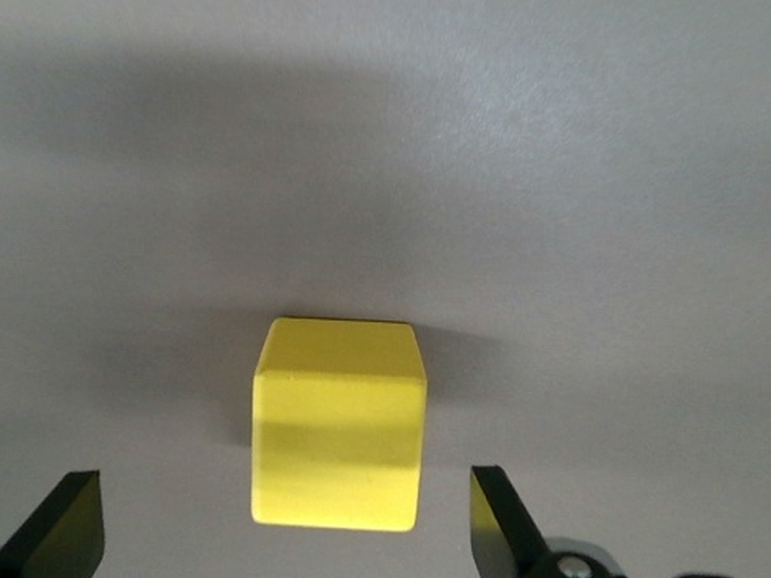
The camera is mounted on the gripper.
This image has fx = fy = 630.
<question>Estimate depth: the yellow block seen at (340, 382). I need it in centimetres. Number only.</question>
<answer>17.9</answer>
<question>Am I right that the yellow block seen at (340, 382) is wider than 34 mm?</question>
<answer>yes</answer>
